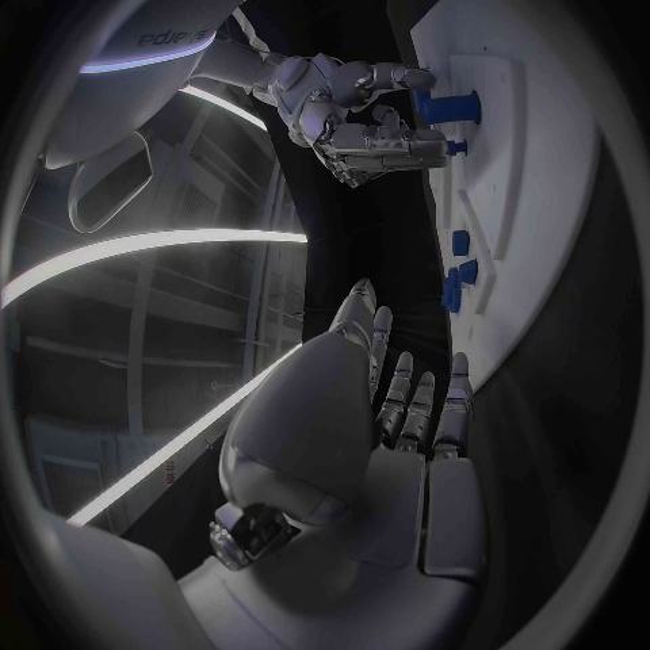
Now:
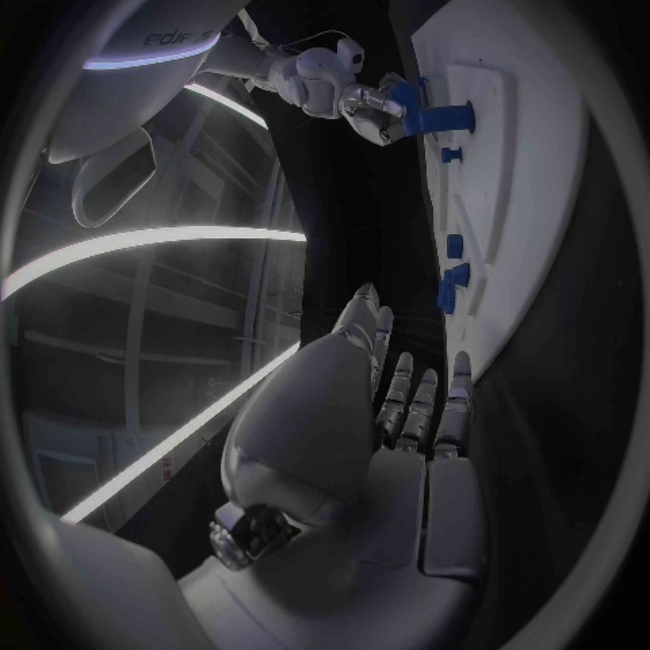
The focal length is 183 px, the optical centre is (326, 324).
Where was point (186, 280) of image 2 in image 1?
[187, 284]
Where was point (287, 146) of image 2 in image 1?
[287, 148]
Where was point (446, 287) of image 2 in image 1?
[451, 285]
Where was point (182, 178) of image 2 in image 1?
[182, 181]
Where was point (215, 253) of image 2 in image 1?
[217, 256]
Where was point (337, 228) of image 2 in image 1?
[338, 228]
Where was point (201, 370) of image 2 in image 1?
[203, 373]
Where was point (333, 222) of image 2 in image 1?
[334, 223]
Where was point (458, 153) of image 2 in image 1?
[463, 146]
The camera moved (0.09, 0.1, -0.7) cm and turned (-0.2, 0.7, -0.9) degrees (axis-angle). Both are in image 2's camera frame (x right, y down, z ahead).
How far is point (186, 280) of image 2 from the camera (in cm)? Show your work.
Same point in image 1: (187, 284)
Lens distortion: too large to triangulate
Depth ≈ 181.5 cm
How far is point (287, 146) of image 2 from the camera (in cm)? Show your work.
Same point in image 1: (287, 148)
Lens distortion: too large to triangulate
Depth ≈ 120.1 cm
